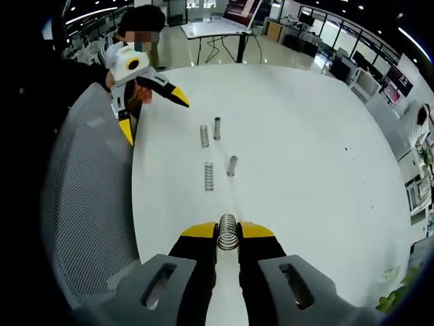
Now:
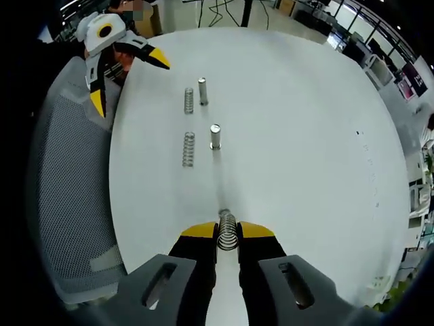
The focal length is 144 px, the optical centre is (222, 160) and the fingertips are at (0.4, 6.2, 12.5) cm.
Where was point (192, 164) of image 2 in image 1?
[212, 189]
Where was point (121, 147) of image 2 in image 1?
[144, 174]
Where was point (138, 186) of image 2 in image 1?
[164, 209]
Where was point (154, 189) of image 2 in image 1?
[179, 210]
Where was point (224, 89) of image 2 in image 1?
[232, 125]
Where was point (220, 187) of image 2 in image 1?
[236, 207]
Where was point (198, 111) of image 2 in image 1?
[213, 144]
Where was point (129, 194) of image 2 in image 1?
[154, 216]
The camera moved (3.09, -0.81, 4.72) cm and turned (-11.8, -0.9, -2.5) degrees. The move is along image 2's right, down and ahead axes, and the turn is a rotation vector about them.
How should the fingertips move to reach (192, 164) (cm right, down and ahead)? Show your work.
Match in image 1: (212, 189)
Lens distortion: small
With the camera's turn undone = (212, 189) rotated by (11.8, 0.9, 2.5) degrees = (214, 159)
Shift in x = 214 − 192 = 22 px
Pixels from centre = 214 − 222 = -8 px
Depth = (focal length × move right − pixels from centre × move ahead) / shift = (144 × 3.09 − (-8) × 4.72) / 22 = (444.96 − (-37.76)) / 22 = 482.72 / 22 = 21.9 cm
Right of the camera = (x − centre x) × depth / focal length = (192 − 222) × 21.9 / 144 = -4.6 cm
Down from the camera = (y − centre y) × depth / focal length = (164 − 160) × 21.9 / 144 = 0.6 cm
From the fingertips = (right, down, depth) − fingertips = (-4.6, 0.6, 21.9) − (0.4, 6.2, 12.5) = (-5.0, -5.6, 9.4) cm
Between the fingers? no
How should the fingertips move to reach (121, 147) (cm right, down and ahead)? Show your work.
Match in image 1: (144, 174)
Lens distortion: too large to triangulate
Estimated depth ≈ 21.6 cm
Right of the camera ≈ -18.4 cm
Down from the camera ≈ -2.5 cm
From the fingertips = (right, down, depth) − fingertips = (-18.4, -2.5, 21.6) − (0.4, 6.2, 12.5) = (-18.8, -8.7, 9.1) cm
Between the fingers? no
